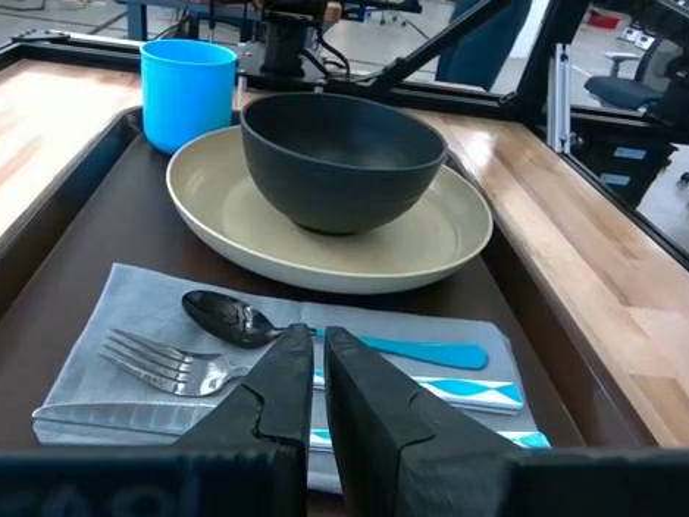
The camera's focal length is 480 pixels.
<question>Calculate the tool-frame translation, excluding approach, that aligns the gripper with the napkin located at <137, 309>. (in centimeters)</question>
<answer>Left by 9.5cm, down by 6.4cm.</answer>
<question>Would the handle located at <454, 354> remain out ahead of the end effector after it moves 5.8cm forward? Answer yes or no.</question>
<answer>Yes.</answer>
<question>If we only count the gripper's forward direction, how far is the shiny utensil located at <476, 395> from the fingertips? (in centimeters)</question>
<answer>Roughly 11.3cm.</answer>
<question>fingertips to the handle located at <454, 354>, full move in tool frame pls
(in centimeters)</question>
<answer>Right by 8.9cm, down by 8.3cm, forward by 14.1cm.</answer>
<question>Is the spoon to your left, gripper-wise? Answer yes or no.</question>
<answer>Yes.</answer>
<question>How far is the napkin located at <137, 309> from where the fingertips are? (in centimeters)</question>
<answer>Roughly 19.7cm.</answer>
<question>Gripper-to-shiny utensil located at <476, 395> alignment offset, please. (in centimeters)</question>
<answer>Right by 9.2cm, down by 9.1cm.</answer>
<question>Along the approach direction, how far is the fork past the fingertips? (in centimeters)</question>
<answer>Roughly 11.9cm.</answer>
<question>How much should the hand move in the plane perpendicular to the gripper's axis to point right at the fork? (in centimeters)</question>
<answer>Left by 6.1cm, down by 8.1cm.</answer>
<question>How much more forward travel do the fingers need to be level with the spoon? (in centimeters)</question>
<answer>Roughly 14.6cm.</answer>
